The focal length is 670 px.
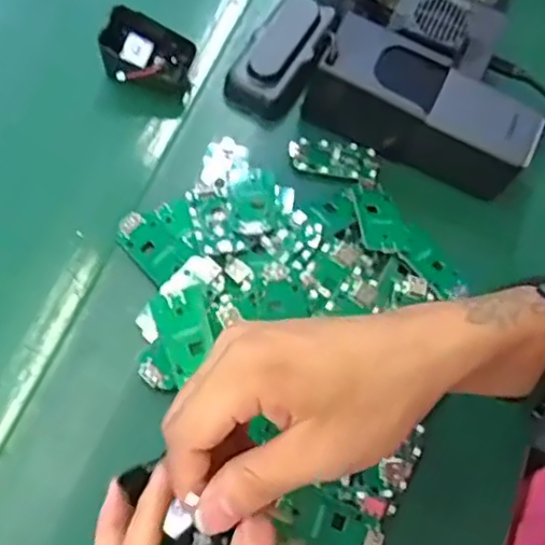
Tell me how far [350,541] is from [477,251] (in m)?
0.222

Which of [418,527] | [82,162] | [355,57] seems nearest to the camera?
[418,527]

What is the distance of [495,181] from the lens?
1.650ft

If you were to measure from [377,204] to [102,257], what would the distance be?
19.5 centimetres

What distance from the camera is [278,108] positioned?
506mm

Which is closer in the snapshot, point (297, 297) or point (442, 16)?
point (297, 297)

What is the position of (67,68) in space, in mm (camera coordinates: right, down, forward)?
(-186, -183, 594)

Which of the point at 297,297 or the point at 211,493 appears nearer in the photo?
the point at 211,493

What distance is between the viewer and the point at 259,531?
275 millimetres

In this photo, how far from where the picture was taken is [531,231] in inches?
20.07

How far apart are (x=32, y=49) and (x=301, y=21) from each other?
0.242 meters

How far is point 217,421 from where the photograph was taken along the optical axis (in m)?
0.260

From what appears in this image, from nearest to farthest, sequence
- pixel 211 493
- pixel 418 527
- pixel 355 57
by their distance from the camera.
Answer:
pixel 211 493, pixel 418 527, pixel 355 57

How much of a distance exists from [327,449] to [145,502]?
0.260 feet

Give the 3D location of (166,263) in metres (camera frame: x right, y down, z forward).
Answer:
(-0.071, -0.006, 0.436)

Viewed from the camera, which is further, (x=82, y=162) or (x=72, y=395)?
(x=82, y=162)

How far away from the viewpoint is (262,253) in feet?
1.430

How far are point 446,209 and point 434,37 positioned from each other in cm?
12.0

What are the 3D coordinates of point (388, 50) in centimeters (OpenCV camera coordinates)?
(7.8, -15.3, 47.7)

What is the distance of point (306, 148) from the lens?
1.620ft

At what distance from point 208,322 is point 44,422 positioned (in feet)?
0.385

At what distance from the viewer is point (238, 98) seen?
50.6 centimetres

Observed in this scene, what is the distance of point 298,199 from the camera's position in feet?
1.551
